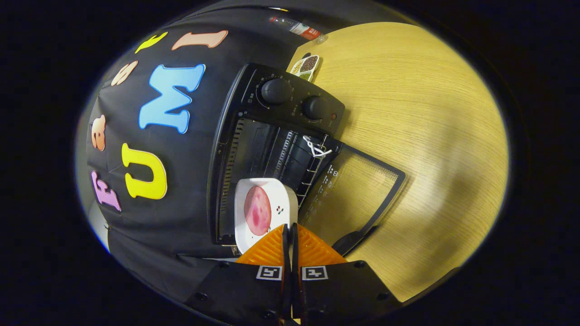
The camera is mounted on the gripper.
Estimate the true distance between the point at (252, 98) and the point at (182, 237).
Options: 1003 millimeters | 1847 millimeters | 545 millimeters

1003 millimeters

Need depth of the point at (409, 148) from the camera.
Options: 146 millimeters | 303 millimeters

146 millimeters

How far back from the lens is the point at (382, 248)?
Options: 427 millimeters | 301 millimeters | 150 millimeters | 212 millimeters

150 millimeters

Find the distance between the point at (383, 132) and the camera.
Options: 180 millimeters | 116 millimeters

180 millimeters

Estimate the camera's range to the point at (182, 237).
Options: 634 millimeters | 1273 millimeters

634 millimeters

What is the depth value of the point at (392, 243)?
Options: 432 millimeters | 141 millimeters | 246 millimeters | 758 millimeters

141 millimeters

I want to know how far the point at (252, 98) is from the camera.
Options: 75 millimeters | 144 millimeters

144 millimeters

